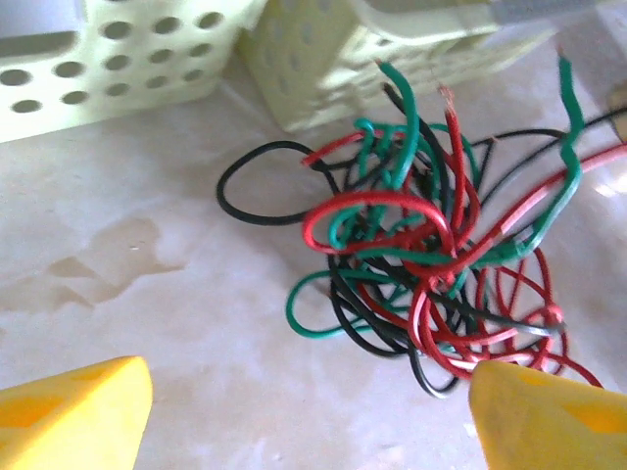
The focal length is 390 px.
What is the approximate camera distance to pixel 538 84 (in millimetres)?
294

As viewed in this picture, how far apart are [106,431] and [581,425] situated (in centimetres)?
8.7

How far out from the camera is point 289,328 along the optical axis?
0.534 feet

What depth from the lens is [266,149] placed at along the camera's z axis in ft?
0.593

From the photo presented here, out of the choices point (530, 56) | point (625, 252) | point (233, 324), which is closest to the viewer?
point (233, 324)

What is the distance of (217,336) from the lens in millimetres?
151

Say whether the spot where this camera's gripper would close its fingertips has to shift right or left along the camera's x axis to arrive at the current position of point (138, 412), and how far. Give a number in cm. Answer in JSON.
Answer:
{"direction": "left", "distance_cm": 4.1}

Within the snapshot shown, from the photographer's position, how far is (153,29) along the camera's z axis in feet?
0.389

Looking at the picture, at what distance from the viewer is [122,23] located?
0.110 metres

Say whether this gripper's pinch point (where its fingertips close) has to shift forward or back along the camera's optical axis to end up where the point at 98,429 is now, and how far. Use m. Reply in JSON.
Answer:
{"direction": "back", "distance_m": 0.020}

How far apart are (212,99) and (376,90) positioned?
0.255 ft

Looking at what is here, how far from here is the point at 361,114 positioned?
8.36 inches

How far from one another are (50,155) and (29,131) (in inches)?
0.40

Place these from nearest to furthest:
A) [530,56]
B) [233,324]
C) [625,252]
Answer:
[233,324] → [625,252] → [530,56]

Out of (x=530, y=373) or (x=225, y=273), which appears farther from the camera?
(x=225, y=273)

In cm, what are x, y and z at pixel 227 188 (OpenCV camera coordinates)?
(-3.5, -2.2, 17.0)

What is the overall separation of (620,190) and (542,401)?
31.1 cm

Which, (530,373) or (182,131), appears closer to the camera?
(530,373)

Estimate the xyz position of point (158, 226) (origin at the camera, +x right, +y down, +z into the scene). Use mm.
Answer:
(-59, -5, 154)

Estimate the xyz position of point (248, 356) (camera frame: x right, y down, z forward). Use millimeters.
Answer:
(-23, 47, 153)

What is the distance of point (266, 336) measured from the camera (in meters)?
0.158

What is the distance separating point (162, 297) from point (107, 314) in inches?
0.77

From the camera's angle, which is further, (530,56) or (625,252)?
(530,56)

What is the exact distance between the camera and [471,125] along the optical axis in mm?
249

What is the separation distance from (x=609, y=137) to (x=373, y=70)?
0.277m

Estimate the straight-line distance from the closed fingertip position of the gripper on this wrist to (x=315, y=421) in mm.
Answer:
74

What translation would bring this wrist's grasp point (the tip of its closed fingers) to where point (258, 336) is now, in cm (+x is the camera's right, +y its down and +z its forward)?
(-2.1, 0.6, 6.3)
